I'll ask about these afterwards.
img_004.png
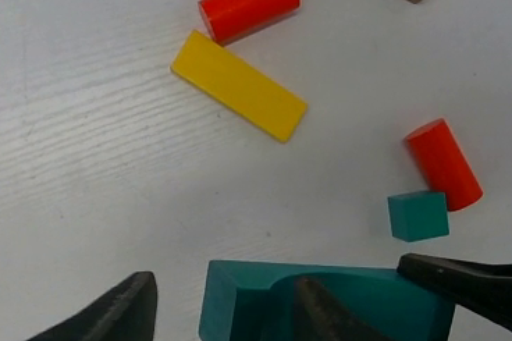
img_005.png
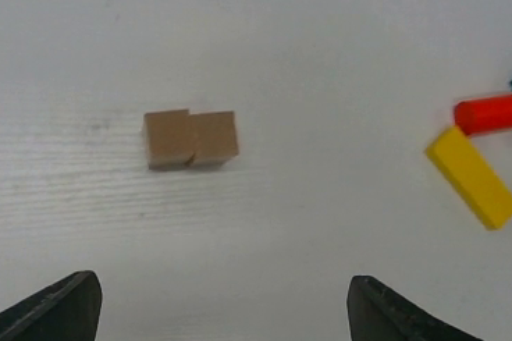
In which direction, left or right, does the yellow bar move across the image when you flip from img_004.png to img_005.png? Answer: right
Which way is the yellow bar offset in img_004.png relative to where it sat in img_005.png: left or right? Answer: left
